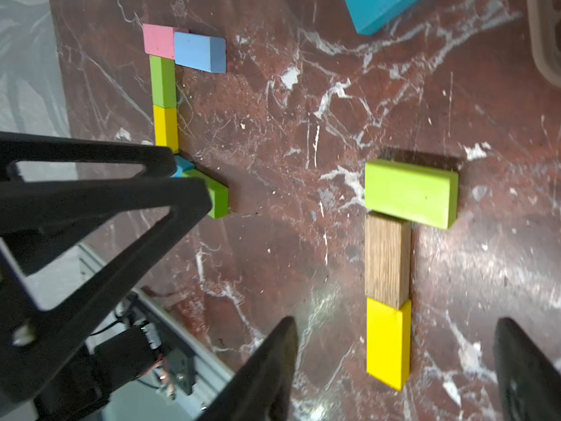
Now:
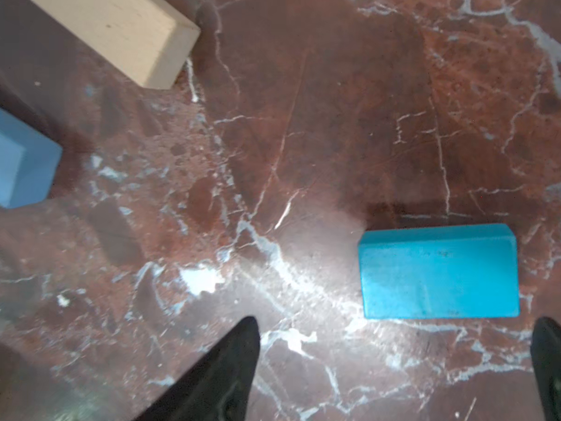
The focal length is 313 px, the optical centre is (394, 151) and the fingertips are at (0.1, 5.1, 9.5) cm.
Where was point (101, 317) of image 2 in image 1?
[258, 127]
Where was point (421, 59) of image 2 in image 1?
out of view
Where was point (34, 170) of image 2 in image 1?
[217, 58]
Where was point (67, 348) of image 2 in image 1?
[250, 153]
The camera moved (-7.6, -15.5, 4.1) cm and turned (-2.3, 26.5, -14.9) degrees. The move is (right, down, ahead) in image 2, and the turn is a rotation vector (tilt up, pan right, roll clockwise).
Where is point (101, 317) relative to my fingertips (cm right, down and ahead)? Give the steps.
Match in image 1: (258, 127)
Lens distortion: small
With the camera's turn undone = (258, 127) rotated by (2.3, -26.5, 14.9) degrees = (42, 29)
Shift in y = 29 − 317 = -288 px
Pixels from centre = 29 − 151 = -122 px
Depth = (focal length × move down − pixels from centre × move ahead) ÷ shift = (313 × (-15.5) − (-122) × 4.1) ÷ (-288) = (-4851.5 − (-500.2)) ÷ (-288) = -4351.3 ÷ (-288) = 15.1 cm
Right of the camera ≈ -14.2 cm
Down from the camera ≈ 7.5 cm
From the fingertips = (right, down, depth) − fingertips = (-14.2, 7.5, 15.1) − (0.1, 5.1, 9.5) = (-14.3, 2.4, 5.6) cm
Between the fingers? no
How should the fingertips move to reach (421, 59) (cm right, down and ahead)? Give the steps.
Match in image 1: out of view, so can't triangulate
Depth by eye ≈ 12.5 cm
Right of the camera ≈ 1.1 cm
Down from the camera ≈ -3.4 cm
From the fingertips = (right, down, depth) − fingertips = (1.1, -3.4, 12.5) − (0.1, 5.1, 9.5) = (1.0, -8.5, 3.0) cm
Between the fingers? no
